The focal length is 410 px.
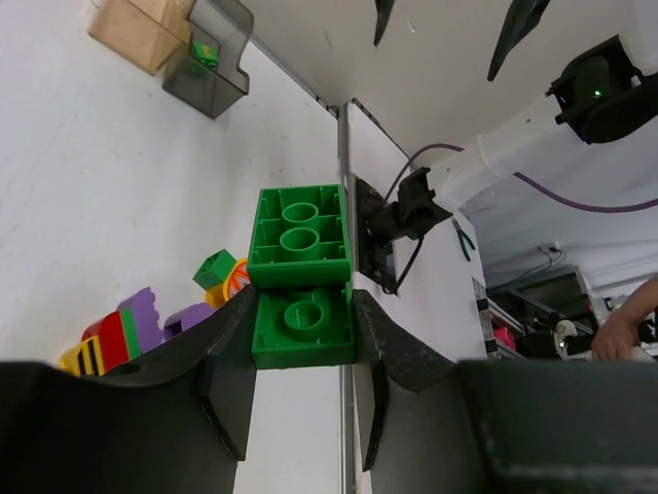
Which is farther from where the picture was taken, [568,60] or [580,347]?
[580,347]

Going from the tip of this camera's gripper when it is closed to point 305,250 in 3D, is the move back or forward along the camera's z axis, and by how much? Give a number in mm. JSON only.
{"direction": "back", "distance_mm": 19}

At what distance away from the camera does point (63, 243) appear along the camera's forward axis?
0.324 m

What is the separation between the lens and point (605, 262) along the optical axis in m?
2.710

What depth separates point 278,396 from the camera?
0.437m

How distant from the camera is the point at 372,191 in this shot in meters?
0.756

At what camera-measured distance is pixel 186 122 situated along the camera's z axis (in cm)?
47.2

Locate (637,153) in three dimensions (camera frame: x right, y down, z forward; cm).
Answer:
(82.4, -25.2, 103.9)

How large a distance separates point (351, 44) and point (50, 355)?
68.7 cm

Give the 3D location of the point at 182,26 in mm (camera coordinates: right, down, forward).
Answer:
(-157, -254, 452)

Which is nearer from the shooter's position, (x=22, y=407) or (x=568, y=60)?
(x=22, y=407)

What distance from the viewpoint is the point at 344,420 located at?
50.4 centimetres

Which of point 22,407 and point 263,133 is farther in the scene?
point 263,133

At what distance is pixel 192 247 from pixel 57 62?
212 millimetres

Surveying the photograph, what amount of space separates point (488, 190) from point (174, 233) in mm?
967

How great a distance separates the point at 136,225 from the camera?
0.379m

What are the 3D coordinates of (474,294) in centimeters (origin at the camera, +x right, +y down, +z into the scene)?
(38.8, 11.1, 102.0)

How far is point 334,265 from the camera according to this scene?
126mm

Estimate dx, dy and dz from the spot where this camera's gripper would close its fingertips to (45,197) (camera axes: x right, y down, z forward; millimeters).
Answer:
(-219, -61, 176)

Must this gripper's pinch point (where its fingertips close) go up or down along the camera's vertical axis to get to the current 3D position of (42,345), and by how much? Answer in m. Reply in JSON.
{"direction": "down", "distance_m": 0.052}

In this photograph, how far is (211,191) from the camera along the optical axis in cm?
46.5

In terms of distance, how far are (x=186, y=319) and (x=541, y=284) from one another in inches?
123.00

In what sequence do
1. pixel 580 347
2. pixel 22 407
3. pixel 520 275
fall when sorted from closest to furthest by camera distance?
pixel 22 407 → pixel 580 347 → pixel 520 275

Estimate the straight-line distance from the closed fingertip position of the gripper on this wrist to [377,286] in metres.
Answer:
0.526

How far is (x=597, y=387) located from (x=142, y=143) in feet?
1.482

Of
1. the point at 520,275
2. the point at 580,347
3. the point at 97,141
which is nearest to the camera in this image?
the point at 97,141

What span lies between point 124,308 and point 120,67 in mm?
270
